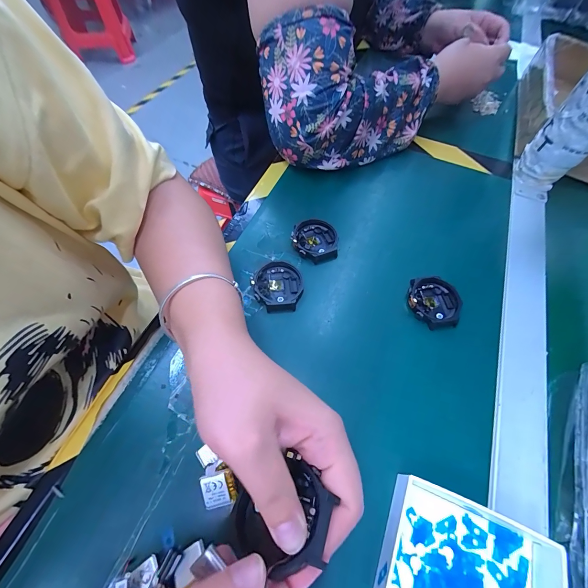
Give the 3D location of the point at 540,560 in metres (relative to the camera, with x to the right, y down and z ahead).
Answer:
(0.162, 0.175, 0.192)

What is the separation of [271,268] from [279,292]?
0.03 metres

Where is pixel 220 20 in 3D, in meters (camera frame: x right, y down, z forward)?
(-0.112, -0.413, 0.440)

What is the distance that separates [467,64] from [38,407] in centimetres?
70.5

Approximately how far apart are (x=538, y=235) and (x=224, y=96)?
55.3 cm

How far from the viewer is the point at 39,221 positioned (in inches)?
8.35

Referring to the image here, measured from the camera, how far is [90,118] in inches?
7.85

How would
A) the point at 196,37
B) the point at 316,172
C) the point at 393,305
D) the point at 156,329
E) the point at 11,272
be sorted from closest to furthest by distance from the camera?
the point at 11,272 → the point at 156,329 → the point at 393,305 → the point at 316,172 → the point at 196,37

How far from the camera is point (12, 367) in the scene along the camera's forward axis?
0.19 meters

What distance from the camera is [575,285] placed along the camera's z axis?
1.21m

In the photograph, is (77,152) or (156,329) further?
(156,329)

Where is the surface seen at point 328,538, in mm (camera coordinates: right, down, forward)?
(16, 112, 133)

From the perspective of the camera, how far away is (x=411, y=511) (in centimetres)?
20.7

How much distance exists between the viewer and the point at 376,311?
0.29 metres

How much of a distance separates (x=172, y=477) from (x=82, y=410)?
12.9cm

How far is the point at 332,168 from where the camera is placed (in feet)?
1.25

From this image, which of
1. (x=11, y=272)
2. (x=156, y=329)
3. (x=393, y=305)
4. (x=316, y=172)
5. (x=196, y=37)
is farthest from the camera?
(x=196, y=37)

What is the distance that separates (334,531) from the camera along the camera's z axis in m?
0.14

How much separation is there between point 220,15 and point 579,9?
764mm

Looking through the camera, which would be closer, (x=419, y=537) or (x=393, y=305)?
(x=419, y=537)

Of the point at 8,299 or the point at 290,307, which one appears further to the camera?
the point at 290,307

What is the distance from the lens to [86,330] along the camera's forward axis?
24.4cm

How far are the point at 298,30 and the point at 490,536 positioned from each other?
18.19 inches
